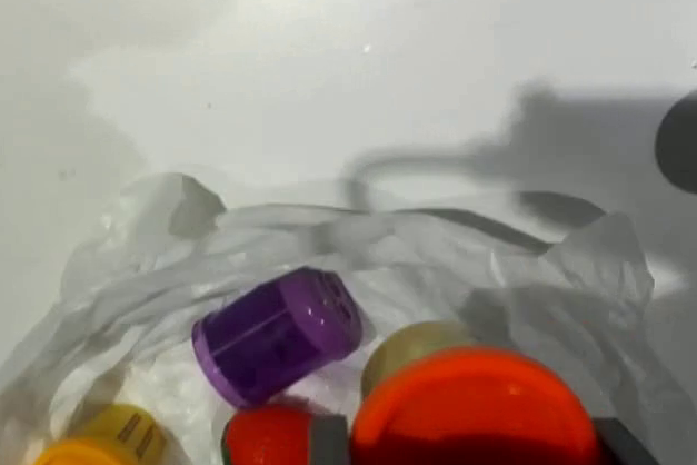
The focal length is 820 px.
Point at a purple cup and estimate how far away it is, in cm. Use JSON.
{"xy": [284, 329], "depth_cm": 32.3}
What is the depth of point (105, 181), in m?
0.352
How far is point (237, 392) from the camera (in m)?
0.334
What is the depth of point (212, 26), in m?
0.320
